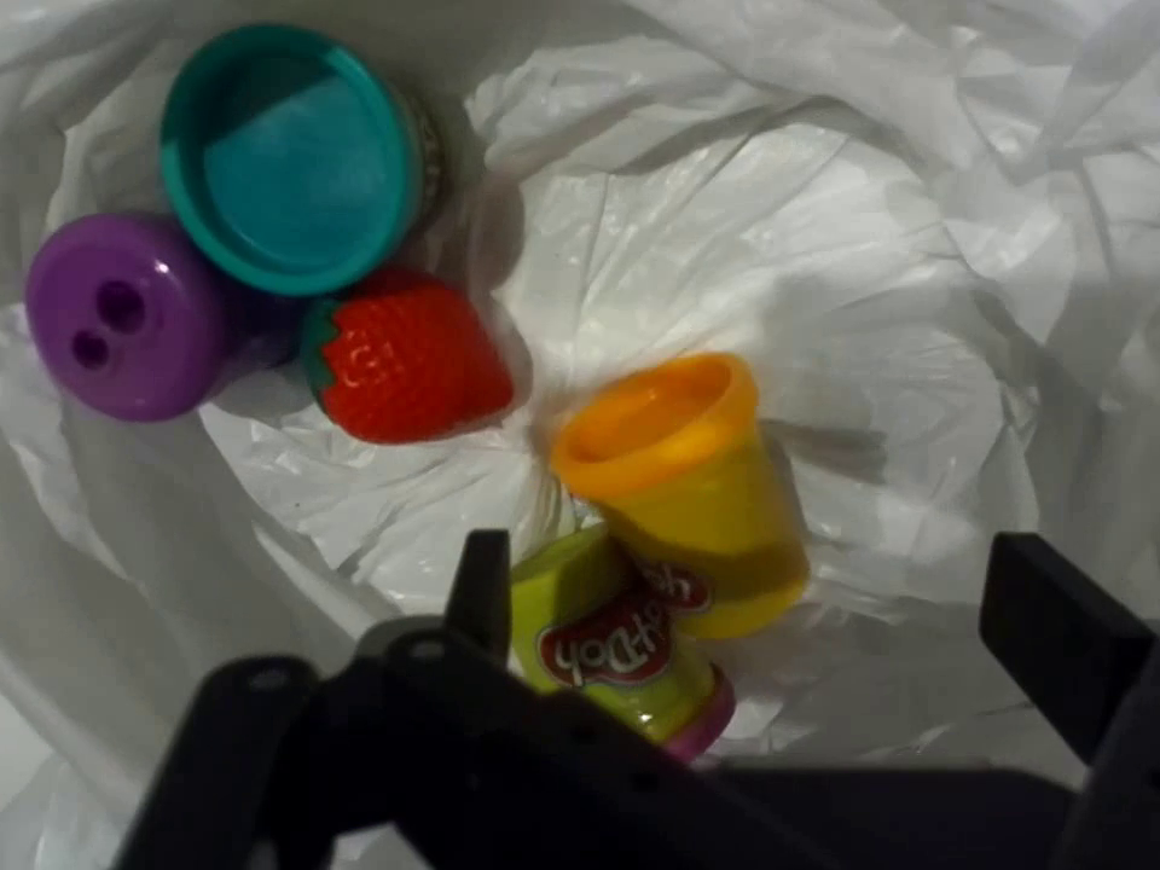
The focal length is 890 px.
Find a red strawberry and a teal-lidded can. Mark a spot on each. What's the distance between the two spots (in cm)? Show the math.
Red strawberry: pixel (412, 355), depth ≈ 19.8 cm
Teal-lidded can: pixel (291, 156), depth ≈ 17.5 cm
Offset across the image ≈ 4.2 cm
Depth offset = 19.8 - 17.5 = 2.3 cm
Straight-line distance = √(offset across the image² + depth offset²) = √(4.2² + 2.3²) = 4.8 cm
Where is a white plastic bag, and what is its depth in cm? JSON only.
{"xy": [895, 242], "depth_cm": 20.8}
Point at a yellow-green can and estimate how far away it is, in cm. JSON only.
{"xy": [604, 641], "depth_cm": 19.8}
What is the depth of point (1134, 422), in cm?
19.4
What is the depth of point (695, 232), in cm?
21.5
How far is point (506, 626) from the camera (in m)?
0.141
